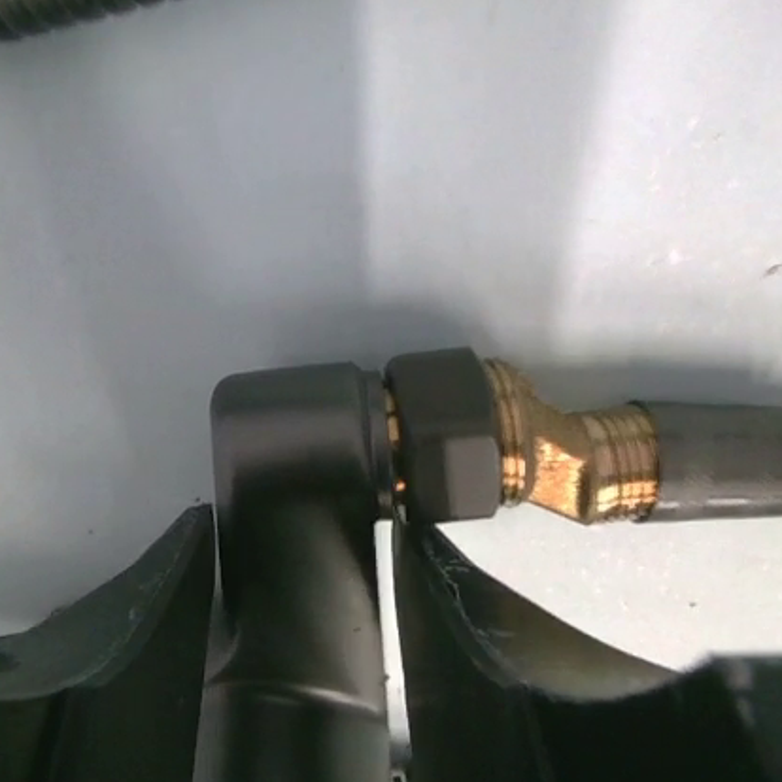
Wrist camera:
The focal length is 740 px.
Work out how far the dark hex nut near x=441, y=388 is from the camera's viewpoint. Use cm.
11.6

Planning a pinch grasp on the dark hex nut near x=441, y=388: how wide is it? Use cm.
1.5

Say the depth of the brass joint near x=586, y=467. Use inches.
4.8

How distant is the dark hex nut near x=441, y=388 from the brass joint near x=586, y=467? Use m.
0.028

